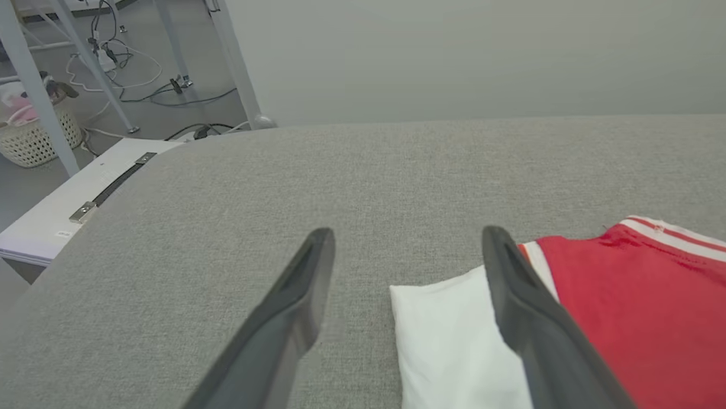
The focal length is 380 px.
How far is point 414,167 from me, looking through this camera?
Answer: About 32.9 centimetres from the camera.
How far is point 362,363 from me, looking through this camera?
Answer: About 20.1 centimetres from the camera.
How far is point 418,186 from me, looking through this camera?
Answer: About 30.5 centimetres from the camera.
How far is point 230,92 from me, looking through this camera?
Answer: About 143.8 centimetres from the camera.
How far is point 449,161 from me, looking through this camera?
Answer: About 32.9 centimetres from the camera.
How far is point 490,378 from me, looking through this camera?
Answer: About 18.4 centimetres from the camera.
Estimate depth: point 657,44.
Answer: That's 50.6 centimetres.
